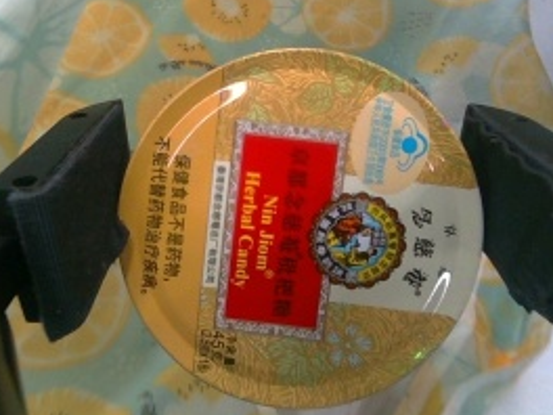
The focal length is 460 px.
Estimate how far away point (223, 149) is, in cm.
8.0
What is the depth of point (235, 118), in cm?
8.0
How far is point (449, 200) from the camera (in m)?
0.079
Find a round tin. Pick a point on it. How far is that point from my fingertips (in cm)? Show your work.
Where the fingertips would meet: pixel (281, 154), depth ≈ 10.8 cm
Round tin: pixel (300, 200), depth ≈ 7.9 cm
Forward = object depth - fingertip depth = 7.9 - 10.8 = -2.9 cm
Right of the fingertips ≈ 0.2 cm
Down from the fingertips ≈ 0.9 cm
Total distance = √(forward² + right² + down²) = √((-2.9)² + 0.2² + 0.9²) = 3.0 cm
